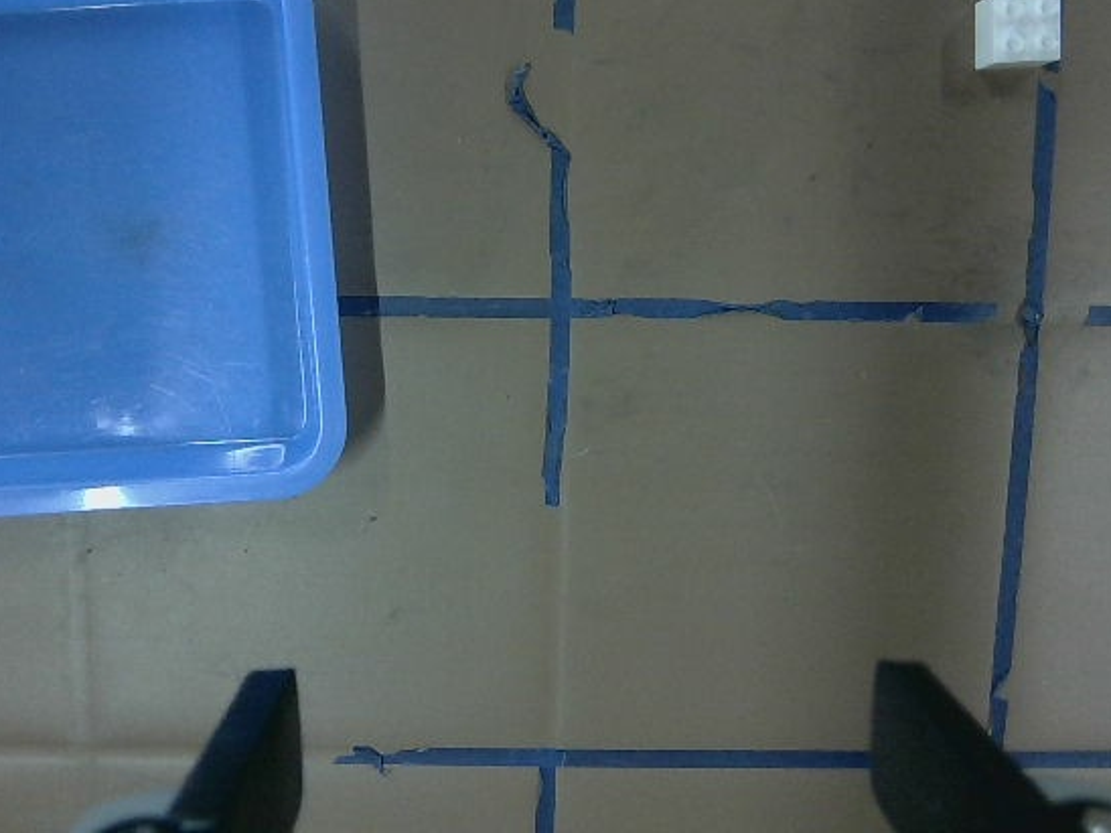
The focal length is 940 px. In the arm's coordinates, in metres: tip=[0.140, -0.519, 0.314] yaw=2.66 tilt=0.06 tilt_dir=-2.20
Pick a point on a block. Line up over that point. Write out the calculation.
Block: at (1018, 23)
Spot straight below the gripper: (532, 426)
Gap right in the image ≈ 0.230 m
Gap up in the image ≈ 0.187 m
Image right, in the arm's axes = (cos(yaw), sin(yaw)) = (cos(2.66), sin(2.66)) = (-0.886, 0.463)
Image up, in the arm's axes = (-sin(yaw), cos(yaw)) = (-0.463, -0.886)
Move = gap right · image right + gap up · image up = 0.230 · (-0.886, 0.463) + 0.187 · (-0.463, -0.886) = (-0.290, -0.059) m
New position = tip + move = (0.140, -0.519) + (-0.290, -0.059) = (-0.150, -0.578) m
Length of the move = √((-0.290)² + (-0.059)²) = 0.296 m
Lined up to begin with (within 0.02 m)? 0.296 ≥ 0.02, so no
